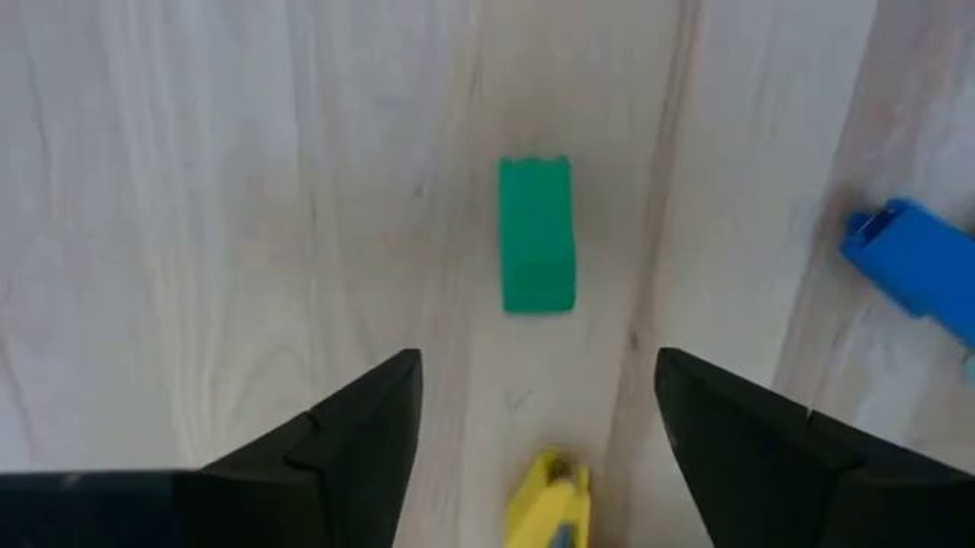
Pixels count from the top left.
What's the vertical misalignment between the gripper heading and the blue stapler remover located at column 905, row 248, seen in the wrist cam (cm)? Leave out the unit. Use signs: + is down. -2.1
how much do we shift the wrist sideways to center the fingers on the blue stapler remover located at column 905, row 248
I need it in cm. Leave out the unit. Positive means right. 9.2
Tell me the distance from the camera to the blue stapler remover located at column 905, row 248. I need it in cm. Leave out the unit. 12.0
